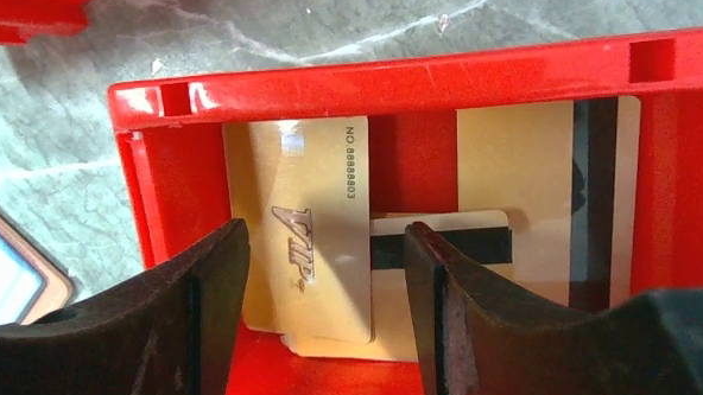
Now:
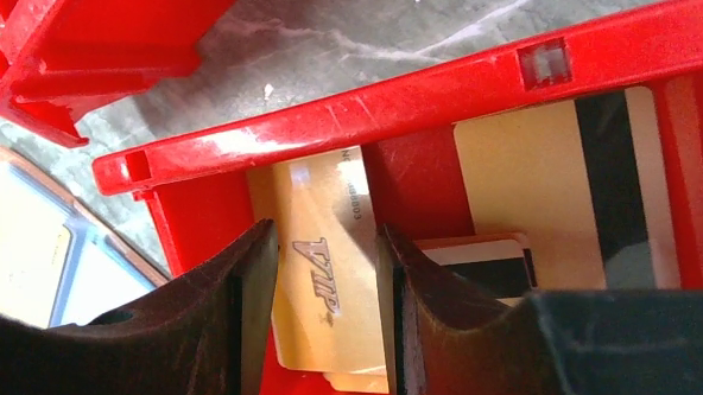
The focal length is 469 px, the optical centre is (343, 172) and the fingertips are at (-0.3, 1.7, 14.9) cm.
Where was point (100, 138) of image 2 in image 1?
out of view
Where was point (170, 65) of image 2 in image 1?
[54, 21]
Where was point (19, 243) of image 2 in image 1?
out of view
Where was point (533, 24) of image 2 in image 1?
[403, 54]
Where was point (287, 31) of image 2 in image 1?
[183, 13]
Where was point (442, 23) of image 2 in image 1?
[327, 36]
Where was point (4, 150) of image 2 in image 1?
out of view
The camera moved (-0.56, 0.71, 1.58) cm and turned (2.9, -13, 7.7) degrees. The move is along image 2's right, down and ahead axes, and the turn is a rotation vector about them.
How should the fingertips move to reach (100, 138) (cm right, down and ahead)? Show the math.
Same point in image 1: out of view, so can't triangulate
Depth by eye ≈ 22.5 cm
Right of the camera ≈ -11.8 cm
Down from the camera ≈ -1.7 cm
Offset = (right, down, depth) − fingertips = (-11.8, -1.7, 22.5) − (-0.3, 1.7, 14.9) = (-11.5, -3.4, 7.6) cm
Between the fingers? no
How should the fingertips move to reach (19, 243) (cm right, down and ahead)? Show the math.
Same point in image 1: out of view, so can't triangulate
Depth by eye ≈ 24.6 cm
Right of the camera ≈ -17.3 cm
Down from the camera ≈ 3.8 cm
Offset = (right, down, depth) − fingertips = (-17.3, 3.8, 24.6) − (-0.3, 1.7, 14.9) = (-17.0, 2.1, 9.7) cm
Between the fingers? no
